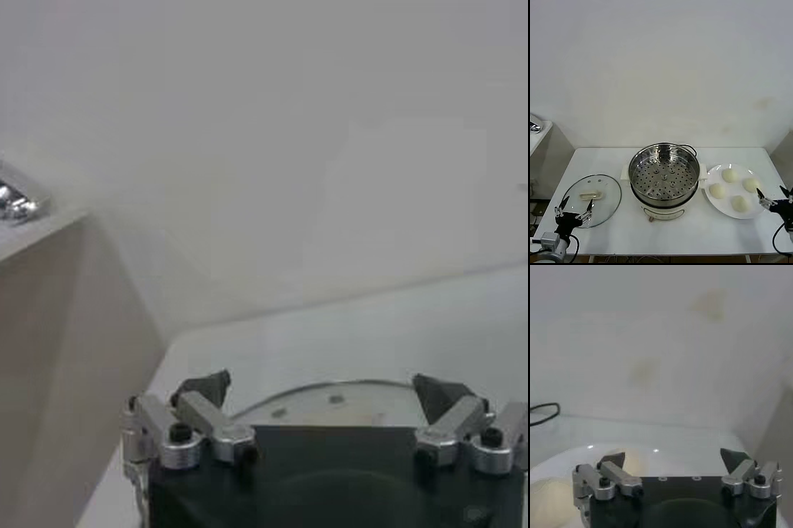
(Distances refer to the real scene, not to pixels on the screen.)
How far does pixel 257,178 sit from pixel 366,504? ~52.8 centimeters
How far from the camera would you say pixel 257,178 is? ~61.8 centimeters
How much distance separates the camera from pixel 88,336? ~72.0 centimeters
